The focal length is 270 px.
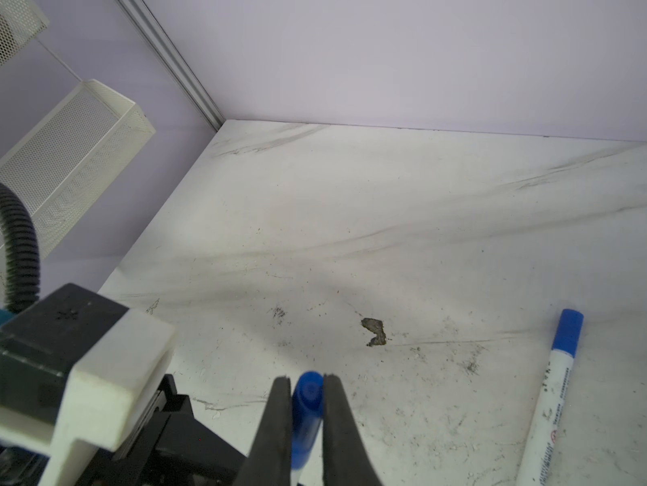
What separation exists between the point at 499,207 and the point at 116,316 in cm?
34.6

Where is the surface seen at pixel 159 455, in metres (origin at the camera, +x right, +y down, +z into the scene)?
(-0.078, 0.094, 0.126)

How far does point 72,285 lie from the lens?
96 mm

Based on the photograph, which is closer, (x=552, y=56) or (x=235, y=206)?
(x=552, y=56)

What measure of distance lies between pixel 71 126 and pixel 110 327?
0.534 metres

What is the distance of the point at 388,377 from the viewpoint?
0.270 meters

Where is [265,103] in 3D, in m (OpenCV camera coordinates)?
(-0.118, -0.264, 0.535)

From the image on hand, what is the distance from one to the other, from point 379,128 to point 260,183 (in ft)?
0.712

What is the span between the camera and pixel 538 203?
0.296m

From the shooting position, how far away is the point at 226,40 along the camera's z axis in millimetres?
452

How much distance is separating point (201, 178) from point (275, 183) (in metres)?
0.207

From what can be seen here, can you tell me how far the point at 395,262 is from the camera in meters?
0.322

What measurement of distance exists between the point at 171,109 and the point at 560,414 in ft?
2.444

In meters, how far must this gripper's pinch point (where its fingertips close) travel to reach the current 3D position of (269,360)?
0.246

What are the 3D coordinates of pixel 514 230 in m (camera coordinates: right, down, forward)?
(0.193, -0.013, 0.293)

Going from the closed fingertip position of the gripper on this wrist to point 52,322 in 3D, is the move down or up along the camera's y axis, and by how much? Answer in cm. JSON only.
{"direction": "up", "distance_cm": 2.3}

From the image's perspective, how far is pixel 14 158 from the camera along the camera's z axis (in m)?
0.389

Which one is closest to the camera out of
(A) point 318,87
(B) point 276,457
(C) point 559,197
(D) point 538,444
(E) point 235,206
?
(B) point 276,457

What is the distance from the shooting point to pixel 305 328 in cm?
32.3

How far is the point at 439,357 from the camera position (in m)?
0.264

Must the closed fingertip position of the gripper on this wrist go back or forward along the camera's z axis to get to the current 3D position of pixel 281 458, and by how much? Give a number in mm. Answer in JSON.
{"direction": "back", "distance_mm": 33}

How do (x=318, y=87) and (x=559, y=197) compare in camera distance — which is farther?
(x=318, y=87)

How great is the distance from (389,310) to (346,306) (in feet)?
0.158

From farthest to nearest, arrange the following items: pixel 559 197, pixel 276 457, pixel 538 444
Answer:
pixel 559 197, pixel 538 444, pixel 276 457

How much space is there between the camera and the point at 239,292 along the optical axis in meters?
0.384

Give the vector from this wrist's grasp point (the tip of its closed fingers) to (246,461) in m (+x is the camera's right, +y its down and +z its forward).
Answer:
(-0.009, -0.002, -0.034)
